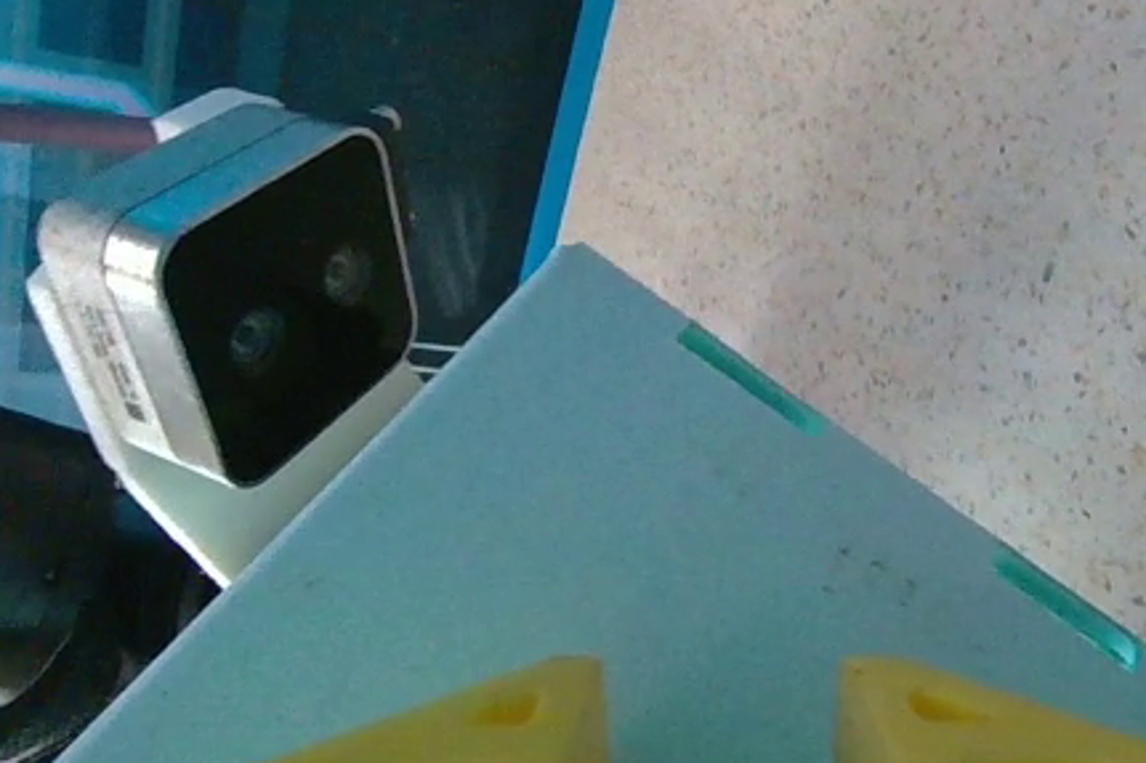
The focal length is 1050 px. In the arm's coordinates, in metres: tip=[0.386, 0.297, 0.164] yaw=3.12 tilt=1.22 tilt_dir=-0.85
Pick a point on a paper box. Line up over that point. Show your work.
Paper box: at (647, 522)
Where the gripper would land: (1110, 691)
Error right in the image ≈ -0.013 m
Error up in the image ≈ 0.018 m
Image right, in the arm's axes = (cos(yaw), sin(yaw)) = (cos(3.12), sin(3.12)) = (-1.000, 0.022)
Image up, in the arm's axes = (-sin(yaw), cos(yaw)) = (-0.022, -1.000)
Move = error right × image right + error up × image up = -0.013 × (-1.000, 0.022) + 0.018 × (-0.022, -1.000) = (0.013, -0.018) m
Target = tip + move = (0.386, 0.297) + (0.013, -0.018) = (0.399, 0.279) m
Length of the move = √(0.013² + (-0.018)²) = 0.022 m
Lined up before the move (within 0.02 m)? 0.022 ≥ 0.02, so no
